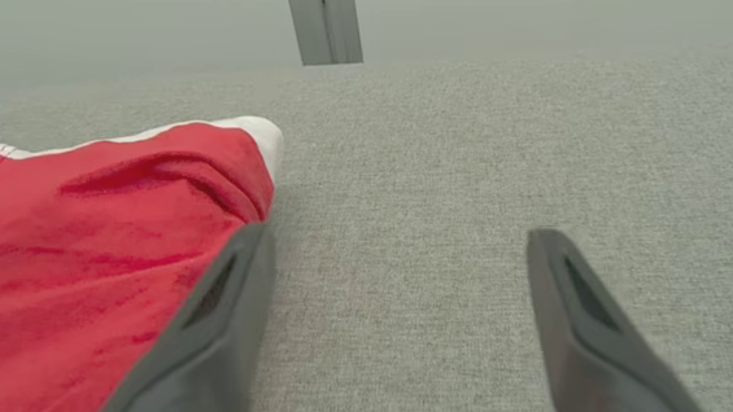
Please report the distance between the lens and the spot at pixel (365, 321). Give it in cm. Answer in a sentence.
Seen from the camera, the spot at pixel (365, 321) lies at a depth of 23.6 centimeters.
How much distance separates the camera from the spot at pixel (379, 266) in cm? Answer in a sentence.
The spot at pixel (379, 266) appears at a camera distance of 25.9 centimeters.
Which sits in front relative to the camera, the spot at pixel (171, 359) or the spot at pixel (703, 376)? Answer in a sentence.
Between the spot at pixel (171, 359) and the spot at pixel (703, 376), the one closer to the camera is the spot at pixel (171, 359).
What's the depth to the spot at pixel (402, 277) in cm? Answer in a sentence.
The spot at pixel (402, 277) is at a depth of 25.2 centimeters.
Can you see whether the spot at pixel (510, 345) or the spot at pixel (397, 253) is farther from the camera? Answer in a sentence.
Of the two, the spot at pixel (510, 345) and the spot at pixel (397, 253), the farther is the spot at pixel (397, 253).
